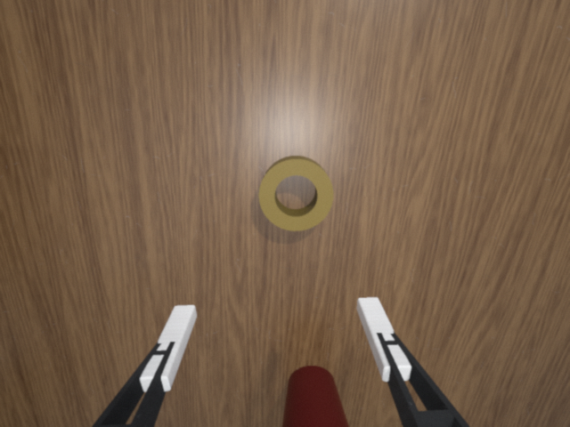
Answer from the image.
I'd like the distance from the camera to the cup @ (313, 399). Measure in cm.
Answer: 25.3 cm from the camera.
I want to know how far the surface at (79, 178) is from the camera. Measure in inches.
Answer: 9.2 in or so.
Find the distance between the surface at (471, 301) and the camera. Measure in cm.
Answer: That's 26.7 cm.
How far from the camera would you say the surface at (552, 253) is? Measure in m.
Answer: Its depth is about 0.251 m.
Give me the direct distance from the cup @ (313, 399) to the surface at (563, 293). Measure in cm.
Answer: Straight line: 24.5 cm.
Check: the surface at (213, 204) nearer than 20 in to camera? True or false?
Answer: True.
